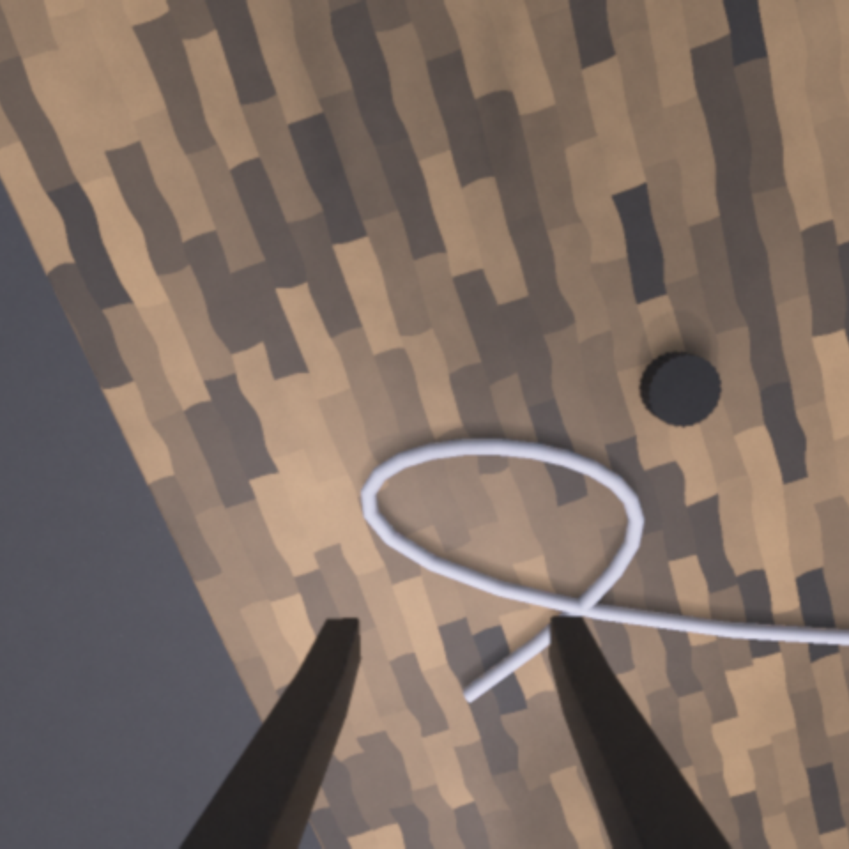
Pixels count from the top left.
fingertips to the cap, forward component along the gripper's pointing direction only (inches)?

3.6 in.

Sideways, where's the cap compared to the fingertips (inches)?

Right: 3.5 in.

sideways move needed to align with pixel (418, 197) (inches)?

Left: 0.5 in.

